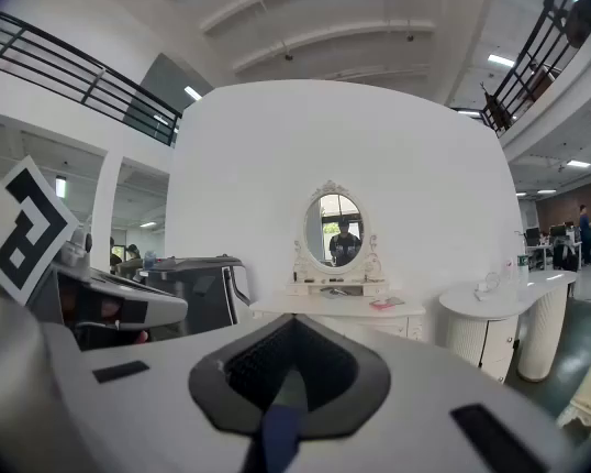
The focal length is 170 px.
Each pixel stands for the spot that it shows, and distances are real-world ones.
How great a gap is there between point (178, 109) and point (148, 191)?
1607 millimetres

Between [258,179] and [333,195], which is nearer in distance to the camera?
[333,195]

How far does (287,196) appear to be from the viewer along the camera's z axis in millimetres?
1384

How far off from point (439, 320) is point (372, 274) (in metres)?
0.678

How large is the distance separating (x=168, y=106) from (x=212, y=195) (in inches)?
85.14

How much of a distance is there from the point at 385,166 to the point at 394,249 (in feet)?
2.104

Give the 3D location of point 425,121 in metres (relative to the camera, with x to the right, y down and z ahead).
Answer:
(1.150, -1.009, 1.063)

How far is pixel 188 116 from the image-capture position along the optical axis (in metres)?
2.099

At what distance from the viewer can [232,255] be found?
153.5 cm

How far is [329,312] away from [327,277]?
0.402 metres

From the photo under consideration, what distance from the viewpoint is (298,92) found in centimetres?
144.3

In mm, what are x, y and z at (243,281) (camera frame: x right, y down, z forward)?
(-406, 348, 1237)

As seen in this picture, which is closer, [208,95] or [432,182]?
[432,182]

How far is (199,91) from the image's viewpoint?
2063mm

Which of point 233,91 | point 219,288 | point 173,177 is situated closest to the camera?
point 219,288

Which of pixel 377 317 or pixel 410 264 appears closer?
pixel 377 317

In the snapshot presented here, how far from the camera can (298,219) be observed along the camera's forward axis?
1.341 m

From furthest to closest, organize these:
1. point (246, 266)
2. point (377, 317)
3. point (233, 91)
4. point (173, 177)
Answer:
point (173, 177), point (233, 91), point (246, 266), point (377, 317)

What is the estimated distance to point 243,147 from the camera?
1.586 m

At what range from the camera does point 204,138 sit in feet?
6.043

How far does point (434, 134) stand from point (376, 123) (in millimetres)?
524

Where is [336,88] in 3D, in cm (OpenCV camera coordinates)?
(42.0, -149.5, 132.2)

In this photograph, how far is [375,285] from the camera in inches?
40.12
